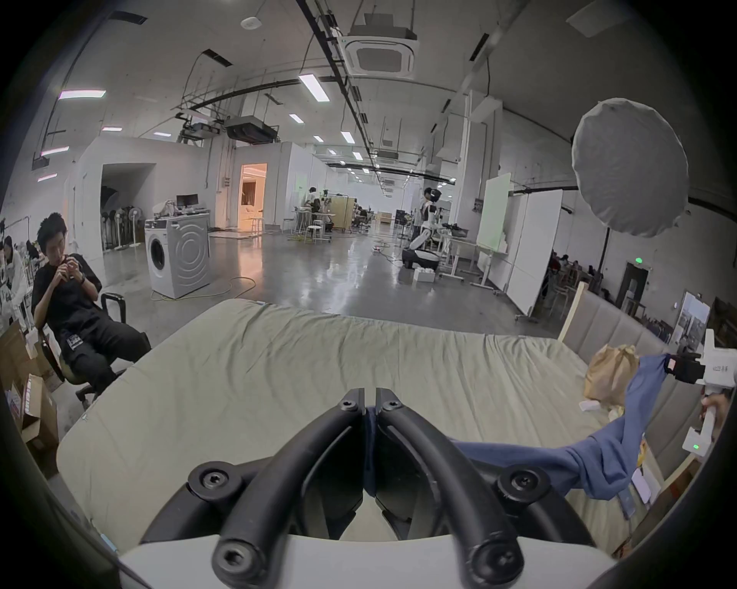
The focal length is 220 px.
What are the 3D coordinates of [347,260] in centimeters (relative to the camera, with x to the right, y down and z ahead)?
(-39.9, -64.9, 406.9)

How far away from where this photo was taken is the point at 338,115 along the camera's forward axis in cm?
513.1

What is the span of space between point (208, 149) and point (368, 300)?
712.6 centimetres

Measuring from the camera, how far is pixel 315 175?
6528 mm

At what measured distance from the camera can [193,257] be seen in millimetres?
1818

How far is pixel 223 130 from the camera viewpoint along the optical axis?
444.6 centimetres

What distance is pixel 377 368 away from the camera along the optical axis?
69.5cm

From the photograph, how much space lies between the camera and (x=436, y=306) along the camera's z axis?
2.571 metres

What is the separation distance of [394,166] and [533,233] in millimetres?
5537

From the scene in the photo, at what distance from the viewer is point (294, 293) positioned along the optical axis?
241.0cm

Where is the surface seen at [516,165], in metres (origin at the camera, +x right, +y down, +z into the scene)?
(4.569, -4.007, 4.957)

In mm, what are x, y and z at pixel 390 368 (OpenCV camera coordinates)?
(74, 244, 703)

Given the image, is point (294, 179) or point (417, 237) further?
point (294, 179)

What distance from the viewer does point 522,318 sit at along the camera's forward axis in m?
2.514

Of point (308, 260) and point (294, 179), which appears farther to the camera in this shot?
point (294, 179)

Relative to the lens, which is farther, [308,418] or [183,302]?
[183,302]

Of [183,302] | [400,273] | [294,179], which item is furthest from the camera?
[294,179]

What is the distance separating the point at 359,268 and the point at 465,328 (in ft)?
6.873

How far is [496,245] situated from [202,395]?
408.2 cm

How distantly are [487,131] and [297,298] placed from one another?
633.5 cm

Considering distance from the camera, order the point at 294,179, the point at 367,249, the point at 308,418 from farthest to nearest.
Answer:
the point at 294,179
the point at 367,249
the point at 308,418

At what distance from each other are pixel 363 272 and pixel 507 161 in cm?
581.7

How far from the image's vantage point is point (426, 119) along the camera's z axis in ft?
16.979
